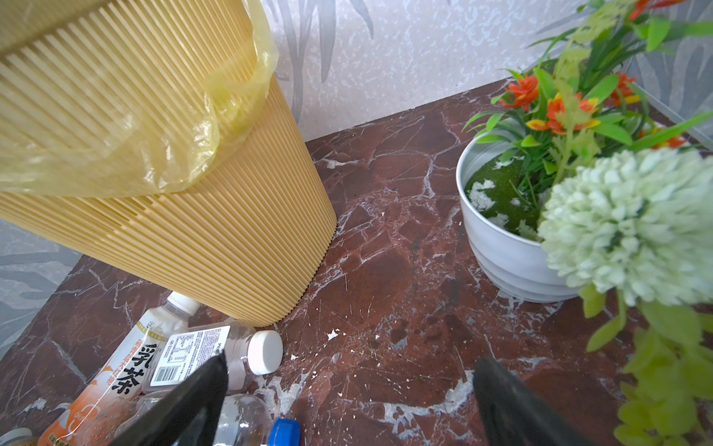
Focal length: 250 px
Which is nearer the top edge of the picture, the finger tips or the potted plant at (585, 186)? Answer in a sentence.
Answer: The potted plant at (585, 186) is closer to the top edge than the finger tips.
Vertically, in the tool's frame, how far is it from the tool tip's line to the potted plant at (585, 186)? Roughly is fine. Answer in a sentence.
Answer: In the end effector frame, the vertical misalignment between the approach axis and the potted plant at (585, 186) is 2 inches up.
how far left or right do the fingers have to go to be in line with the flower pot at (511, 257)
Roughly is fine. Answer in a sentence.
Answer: The left/right gap between the gripper fingers and the flower pot at (511, 257) measures 5 inches to the right.
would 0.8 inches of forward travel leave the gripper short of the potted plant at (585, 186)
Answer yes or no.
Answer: yes
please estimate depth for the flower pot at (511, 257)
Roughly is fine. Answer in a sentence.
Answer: The z-distance from the camera to the flower pot at (511, 257) is 7 inches.
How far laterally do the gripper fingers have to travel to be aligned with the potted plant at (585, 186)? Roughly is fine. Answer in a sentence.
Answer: To line the gripper up with the potted plant at (585, 186), it needs to move 4 inches to the right.
